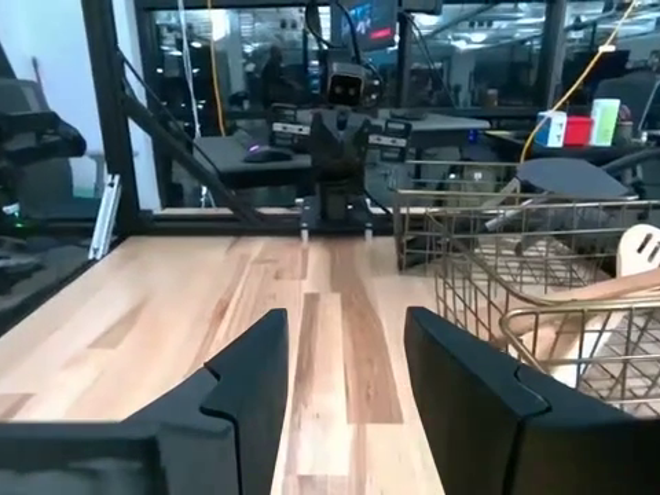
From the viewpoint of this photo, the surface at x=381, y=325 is 18.9 inches away.
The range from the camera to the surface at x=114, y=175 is 28.3 inches.
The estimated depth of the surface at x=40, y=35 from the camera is 116.4 inches.
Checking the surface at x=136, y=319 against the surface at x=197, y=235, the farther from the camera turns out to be the surface at x=197, y=235.
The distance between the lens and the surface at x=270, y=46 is 136.9 inches.
